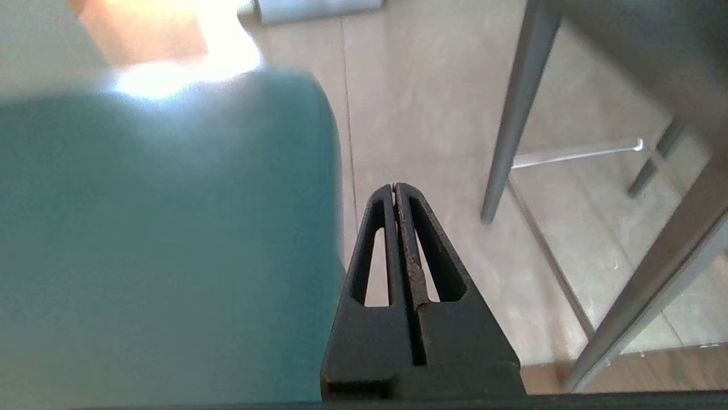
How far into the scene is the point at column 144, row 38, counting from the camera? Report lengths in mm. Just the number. 1865
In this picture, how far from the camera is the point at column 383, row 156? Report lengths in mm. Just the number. 1135
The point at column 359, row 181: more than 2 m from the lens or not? no
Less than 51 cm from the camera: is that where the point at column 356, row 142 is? no
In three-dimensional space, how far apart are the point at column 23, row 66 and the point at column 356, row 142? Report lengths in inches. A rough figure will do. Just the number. 31
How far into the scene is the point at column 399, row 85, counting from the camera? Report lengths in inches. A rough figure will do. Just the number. 54
